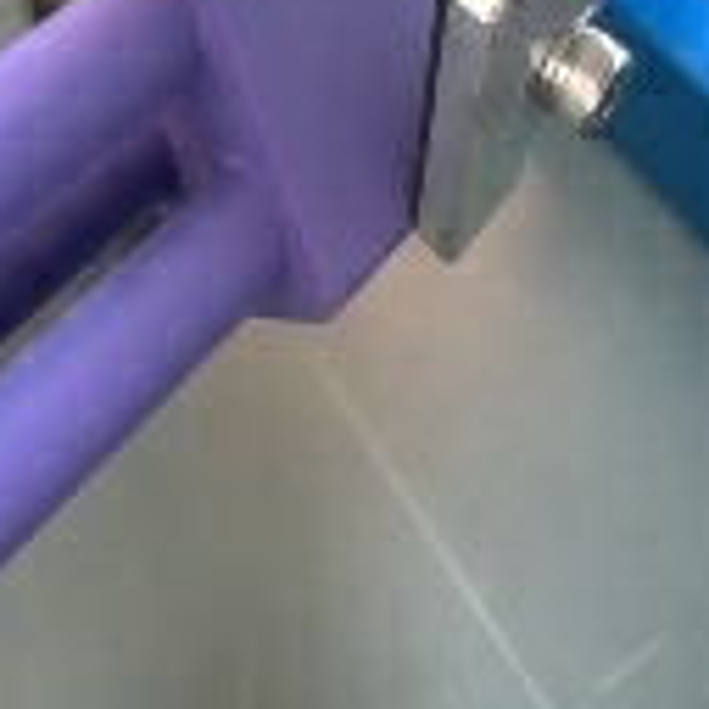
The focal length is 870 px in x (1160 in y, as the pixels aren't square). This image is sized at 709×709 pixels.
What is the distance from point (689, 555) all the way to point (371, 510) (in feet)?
0.35

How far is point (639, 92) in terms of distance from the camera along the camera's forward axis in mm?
354

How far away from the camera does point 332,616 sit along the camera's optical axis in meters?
0.29

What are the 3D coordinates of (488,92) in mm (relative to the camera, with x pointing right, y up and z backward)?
(17, 25, -110)

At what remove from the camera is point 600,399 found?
33.2 cm

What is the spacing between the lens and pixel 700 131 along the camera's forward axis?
0.34 metres

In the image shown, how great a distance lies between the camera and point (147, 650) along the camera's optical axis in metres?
0.28

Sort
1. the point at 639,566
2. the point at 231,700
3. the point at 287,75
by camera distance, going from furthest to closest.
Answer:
the point at 639,566
the point at 231,700
the point at 287,75

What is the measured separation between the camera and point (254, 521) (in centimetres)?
30.5

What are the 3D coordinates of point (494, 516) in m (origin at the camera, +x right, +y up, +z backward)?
(0.048, -0.041, -0.311)

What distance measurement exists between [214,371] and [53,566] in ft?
0.25

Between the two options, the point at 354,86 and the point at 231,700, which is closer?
the point at 354,86

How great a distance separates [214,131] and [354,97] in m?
0.02

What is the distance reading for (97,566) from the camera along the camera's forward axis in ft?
0.97

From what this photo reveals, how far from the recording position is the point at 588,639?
0.30 meters

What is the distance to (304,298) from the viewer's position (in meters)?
0.13

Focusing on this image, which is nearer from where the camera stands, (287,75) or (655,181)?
(287,75)

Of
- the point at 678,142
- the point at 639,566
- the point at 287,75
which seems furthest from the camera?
the point at 678,142

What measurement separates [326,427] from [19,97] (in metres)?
0.23

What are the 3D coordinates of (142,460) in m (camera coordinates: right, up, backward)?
(-0.076, -0.028, -0.310)

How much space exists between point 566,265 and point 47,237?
272 mm

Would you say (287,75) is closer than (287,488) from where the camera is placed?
Yes
